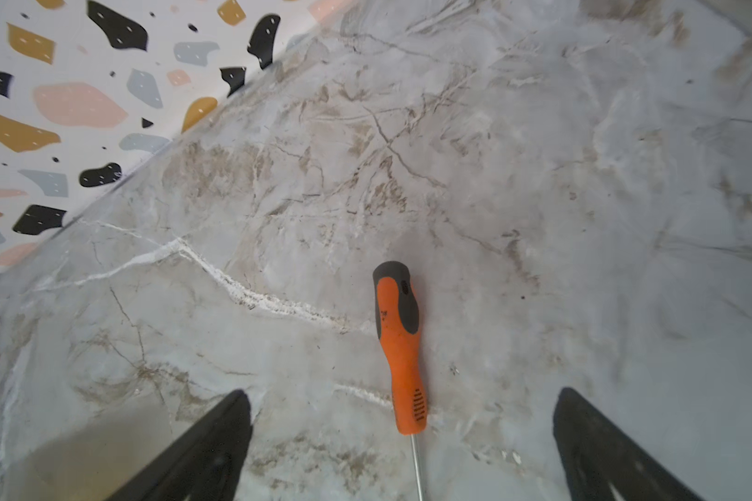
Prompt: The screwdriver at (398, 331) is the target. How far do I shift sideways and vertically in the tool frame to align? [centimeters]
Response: 0.4 left, then 3.3 down

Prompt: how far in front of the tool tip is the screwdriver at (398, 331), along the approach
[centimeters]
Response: 6.5

